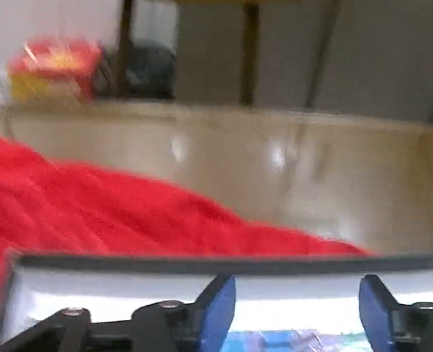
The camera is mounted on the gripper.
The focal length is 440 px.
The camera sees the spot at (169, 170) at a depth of thirty-six centimetres.
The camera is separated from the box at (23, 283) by twenty-two centimetres.
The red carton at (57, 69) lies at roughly one hundred forty-eight centimetres from the camera.
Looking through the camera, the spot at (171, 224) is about twenty-eight centimetres away.
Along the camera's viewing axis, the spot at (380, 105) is one hundred forty-three centimetres out.
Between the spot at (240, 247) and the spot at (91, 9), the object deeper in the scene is the spot at (91, 9).
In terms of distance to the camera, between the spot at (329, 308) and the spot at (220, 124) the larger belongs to the spot at (220, 124).
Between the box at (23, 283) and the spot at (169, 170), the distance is seventeen centimetres.
